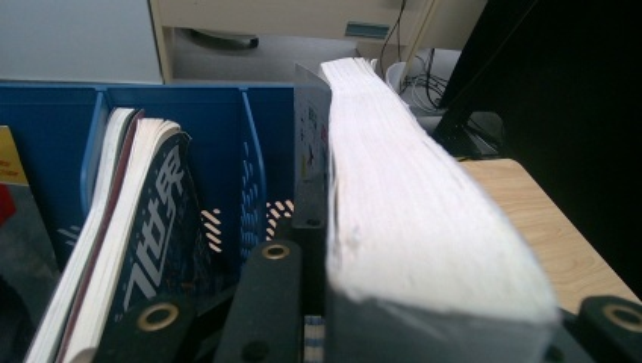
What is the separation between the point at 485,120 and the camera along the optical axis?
5.678ft

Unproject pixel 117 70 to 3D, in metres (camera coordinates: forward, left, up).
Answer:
(1.353, 0.850, 0.463)

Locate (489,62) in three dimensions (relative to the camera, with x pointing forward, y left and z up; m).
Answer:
(1.422, -0.731, 0.518)

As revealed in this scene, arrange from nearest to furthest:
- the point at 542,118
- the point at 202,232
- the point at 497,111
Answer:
the point at 202,232, the point at 542,118, the point at 497,111

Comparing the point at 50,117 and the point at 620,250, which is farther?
the point at 620,250

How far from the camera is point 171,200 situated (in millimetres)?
215

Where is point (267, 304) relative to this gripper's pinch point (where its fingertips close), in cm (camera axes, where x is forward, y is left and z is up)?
(-5.2, 2.0, -1.6)

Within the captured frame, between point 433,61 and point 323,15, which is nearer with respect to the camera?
point 323,15

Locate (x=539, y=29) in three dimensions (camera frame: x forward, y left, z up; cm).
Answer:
(132.7, -88.7, 62.1)

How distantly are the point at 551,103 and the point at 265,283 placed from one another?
67.76 inches

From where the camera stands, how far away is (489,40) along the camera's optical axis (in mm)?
1375

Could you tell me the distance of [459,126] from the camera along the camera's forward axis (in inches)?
66.40

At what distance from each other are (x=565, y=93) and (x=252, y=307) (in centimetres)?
169.6

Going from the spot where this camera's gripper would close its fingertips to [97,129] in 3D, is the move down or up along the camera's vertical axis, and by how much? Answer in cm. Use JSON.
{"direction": "up", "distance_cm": 3.5}

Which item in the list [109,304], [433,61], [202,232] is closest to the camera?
[109,304]

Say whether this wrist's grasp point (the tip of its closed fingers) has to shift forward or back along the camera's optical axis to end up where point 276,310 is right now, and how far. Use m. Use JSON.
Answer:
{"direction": "back", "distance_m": 0.053}

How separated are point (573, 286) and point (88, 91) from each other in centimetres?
66.8

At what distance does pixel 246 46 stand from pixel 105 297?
202.3 centimetres

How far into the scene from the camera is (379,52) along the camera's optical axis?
1660 mm

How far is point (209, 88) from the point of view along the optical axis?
215mm

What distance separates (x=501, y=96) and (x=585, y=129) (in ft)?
1.330

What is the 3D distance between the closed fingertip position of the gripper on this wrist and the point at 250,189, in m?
0.124

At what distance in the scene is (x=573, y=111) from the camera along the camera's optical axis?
4.367 feet

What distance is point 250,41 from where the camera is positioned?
1929 millimetres

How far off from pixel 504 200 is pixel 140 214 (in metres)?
0.633

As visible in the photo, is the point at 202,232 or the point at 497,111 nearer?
the point at 202,232

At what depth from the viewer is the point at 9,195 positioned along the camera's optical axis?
0.671ft
